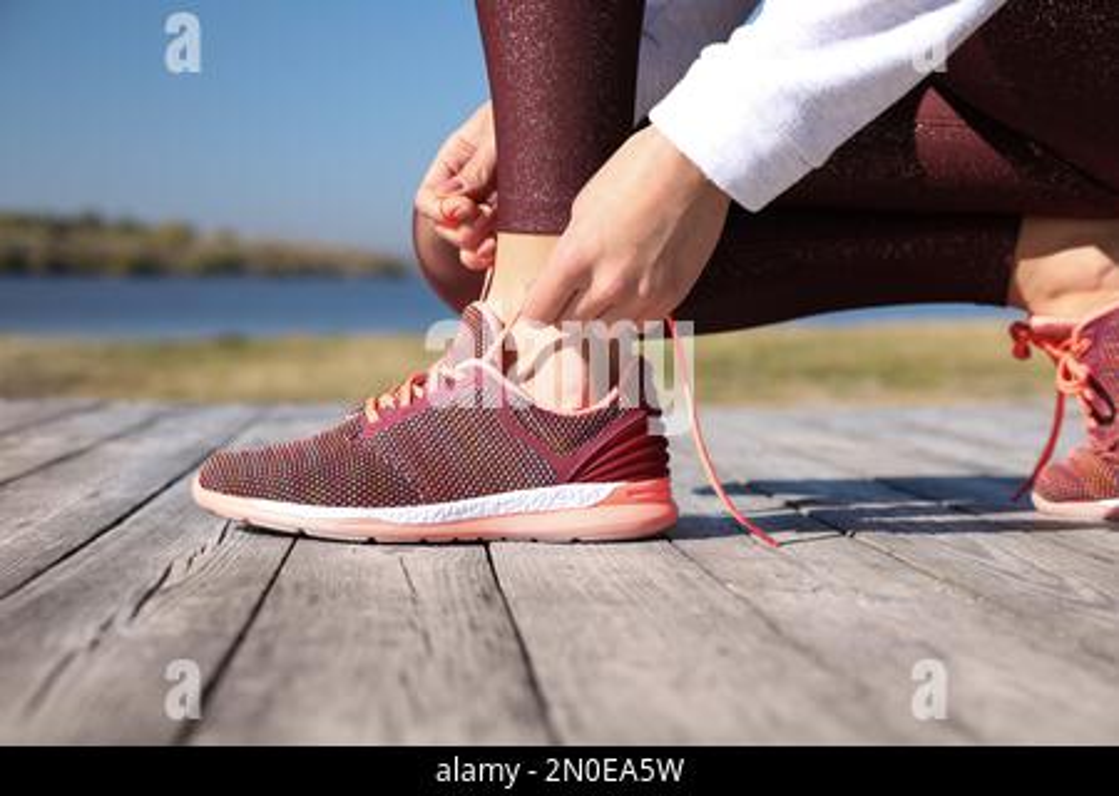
Input: What is the length of the sneaker on foot located at <458, 463> at its widest or tallest, whichever is longer? In millimeters, please.
Output: 264 mm.
Input: What does the shoe sole located at <471, 513> measure lengthwise? In millimeters, please.
Output: 261 mm.
Input: Report the depth value at the pink shoelace located at <702, 444>. In millimeters, please.
Output: 1123 mm.
